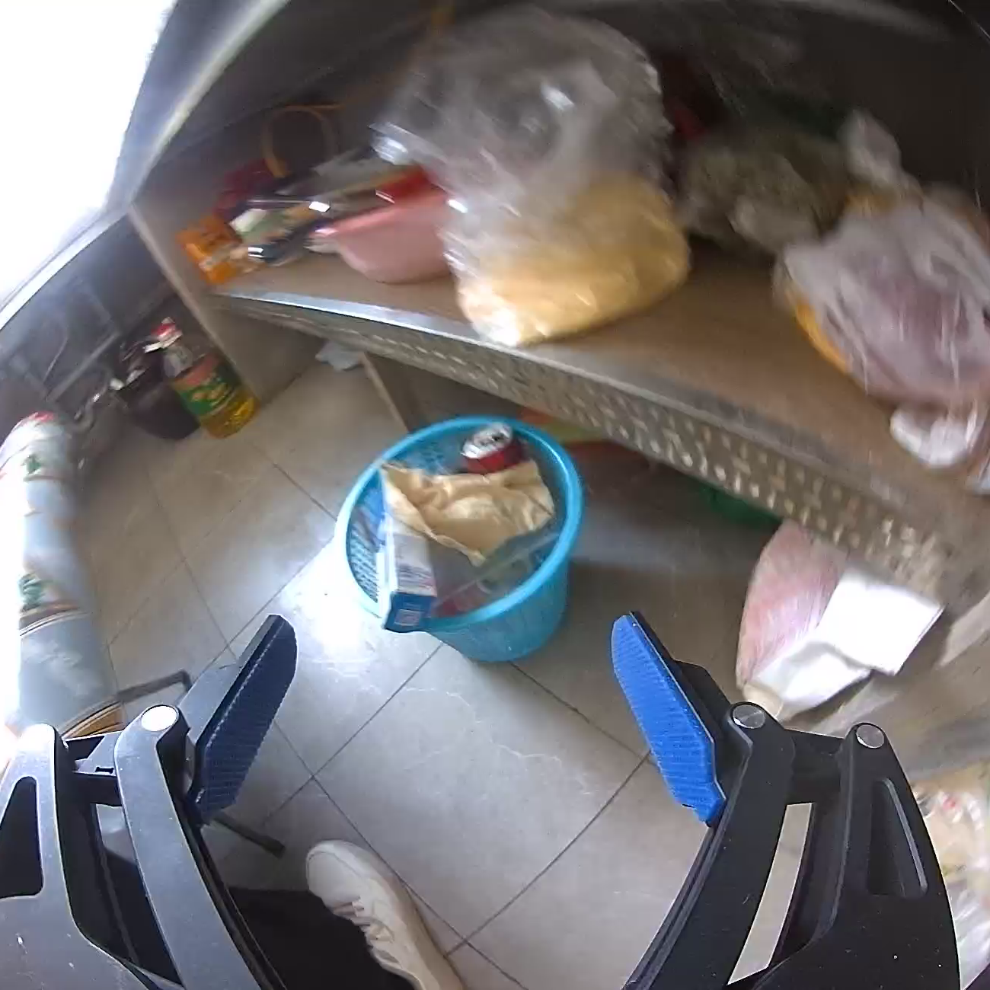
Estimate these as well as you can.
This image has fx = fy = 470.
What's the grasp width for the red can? 2.4 in
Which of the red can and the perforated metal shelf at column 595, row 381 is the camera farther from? The red can
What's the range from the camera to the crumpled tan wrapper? 17.1 in
